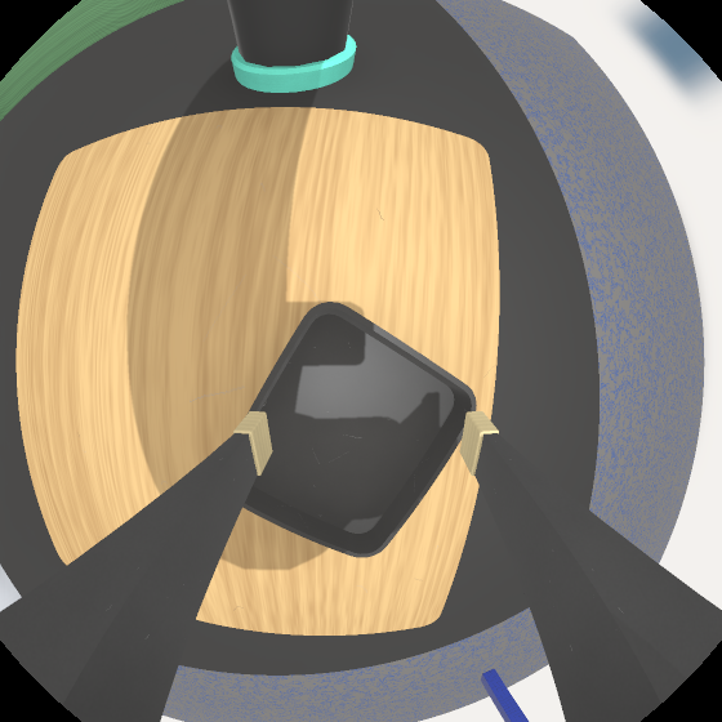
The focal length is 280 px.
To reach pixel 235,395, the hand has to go left.
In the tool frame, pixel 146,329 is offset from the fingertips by 11.8 centimeters left, 3.8 centimeters up and 2.7 centimeters forward.
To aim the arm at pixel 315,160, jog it 2.9 centimeters left and 12.8 centimeters up.
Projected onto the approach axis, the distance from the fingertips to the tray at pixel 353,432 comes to 2.9 centimeters.
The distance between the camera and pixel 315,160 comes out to 13.1 centimeters.
